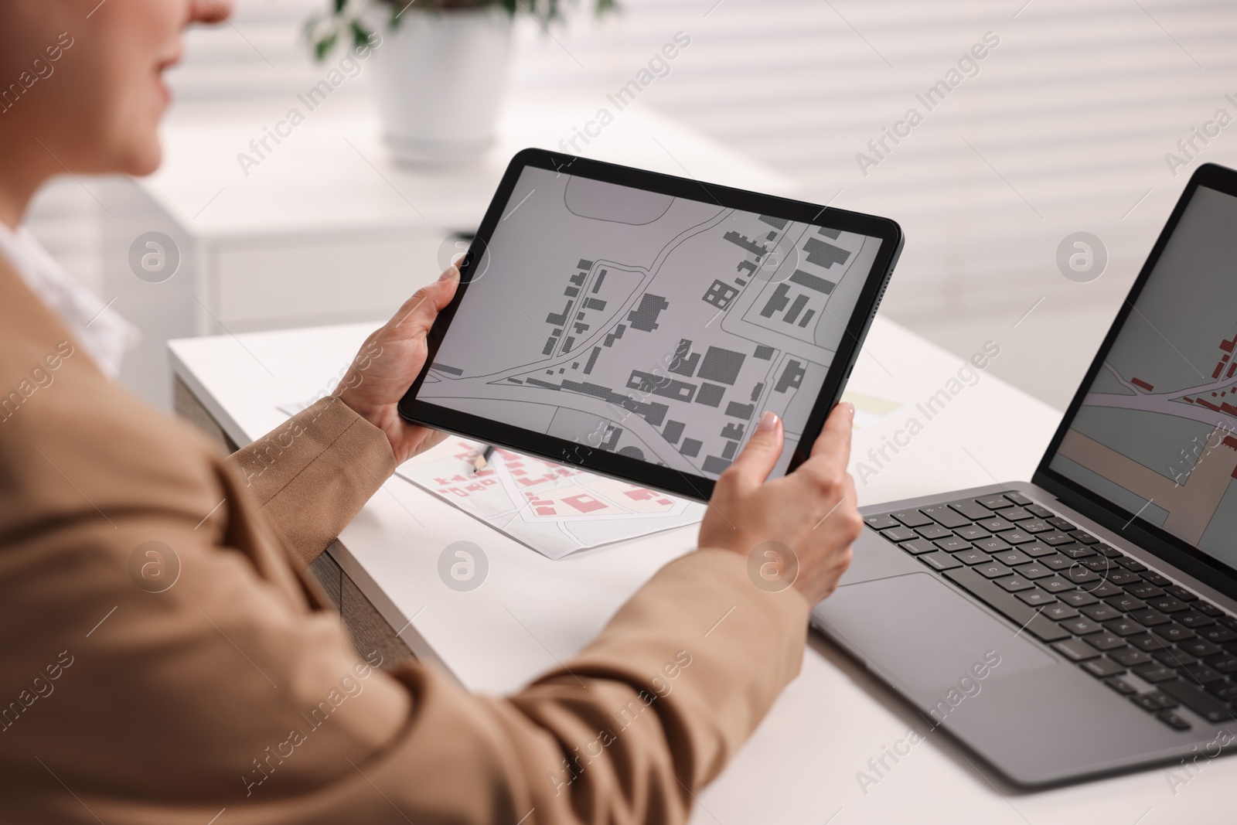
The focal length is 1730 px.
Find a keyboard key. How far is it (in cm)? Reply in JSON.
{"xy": [1007, 605], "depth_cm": 96.8}
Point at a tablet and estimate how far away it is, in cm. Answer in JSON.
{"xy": [649, 321], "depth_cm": 103.8}
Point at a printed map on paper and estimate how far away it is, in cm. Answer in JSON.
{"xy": [547, 500], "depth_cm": 109.6}
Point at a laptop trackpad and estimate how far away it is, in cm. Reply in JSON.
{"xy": [925, 635], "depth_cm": 94.4}
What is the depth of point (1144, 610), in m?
0.97
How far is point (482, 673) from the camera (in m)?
0.92
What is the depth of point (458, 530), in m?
1.05
